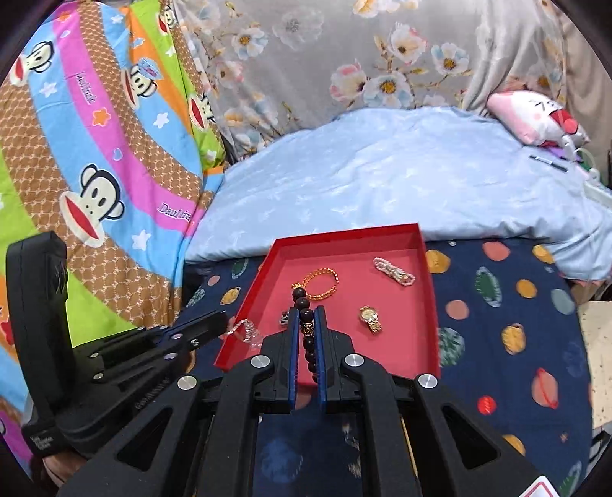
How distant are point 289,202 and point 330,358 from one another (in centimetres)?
48.1

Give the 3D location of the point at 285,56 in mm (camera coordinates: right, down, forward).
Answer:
(-93, -853, 733)

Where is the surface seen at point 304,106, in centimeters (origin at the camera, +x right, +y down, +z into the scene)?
(-1.3, -69.3, 93.4)

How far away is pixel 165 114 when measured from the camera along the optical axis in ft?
2.079

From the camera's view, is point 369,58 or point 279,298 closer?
point 279,298

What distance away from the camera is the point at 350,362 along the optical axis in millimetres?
75

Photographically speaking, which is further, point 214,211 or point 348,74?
point 348,74

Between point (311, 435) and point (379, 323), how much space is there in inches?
6.00

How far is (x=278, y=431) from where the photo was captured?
0.208m

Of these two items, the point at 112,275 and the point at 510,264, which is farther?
the point at 112,275

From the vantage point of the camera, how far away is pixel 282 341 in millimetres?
92

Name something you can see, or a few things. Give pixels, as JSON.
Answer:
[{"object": "thin clear chain", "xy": [244, 330]}]

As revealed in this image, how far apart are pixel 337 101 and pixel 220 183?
2.057 feet

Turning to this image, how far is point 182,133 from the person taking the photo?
2.254ft

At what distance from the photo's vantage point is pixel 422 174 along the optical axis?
46.7 centimetres

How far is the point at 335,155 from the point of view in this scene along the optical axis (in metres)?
0.701

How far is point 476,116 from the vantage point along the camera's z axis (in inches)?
26.57

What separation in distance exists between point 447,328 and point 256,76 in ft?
3.747
